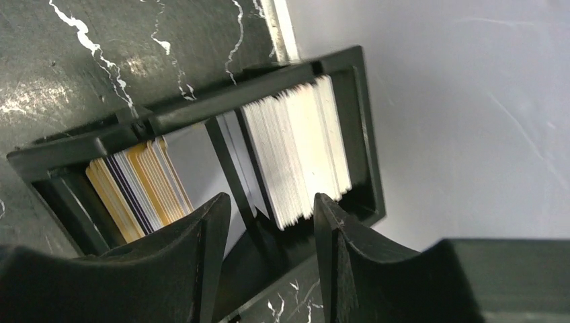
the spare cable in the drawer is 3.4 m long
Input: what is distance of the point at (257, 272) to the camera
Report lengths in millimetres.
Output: 180
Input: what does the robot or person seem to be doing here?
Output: handling cards in a tray
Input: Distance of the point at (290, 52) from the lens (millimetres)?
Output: 236
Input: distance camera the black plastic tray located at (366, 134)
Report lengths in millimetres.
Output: 183
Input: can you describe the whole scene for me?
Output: a black tray holding stacks of thin cards, mostly white with some yellowish and dark edges, sits on a dark surface with white marble-like veins. a plain pale surface fills the upper right. two dark gripper fingers reach in from the bottom of the view.
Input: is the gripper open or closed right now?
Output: it's open, with a gap between the two fingers.
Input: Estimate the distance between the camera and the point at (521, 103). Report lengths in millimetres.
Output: 138
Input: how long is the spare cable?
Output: the spare cable is 3.4 m long.
